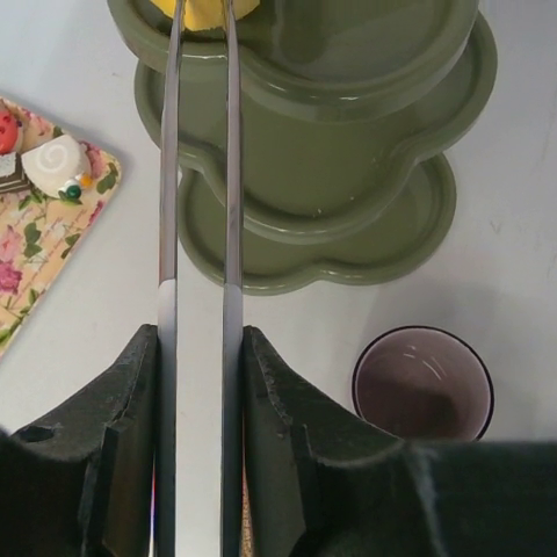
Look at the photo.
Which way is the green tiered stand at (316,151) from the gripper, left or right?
Right.
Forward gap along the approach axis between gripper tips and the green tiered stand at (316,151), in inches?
7.1 inches.
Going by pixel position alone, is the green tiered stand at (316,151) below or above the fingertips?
Above.
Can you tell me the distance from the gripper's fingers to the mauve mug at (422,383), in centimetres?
31.1 centimetres.
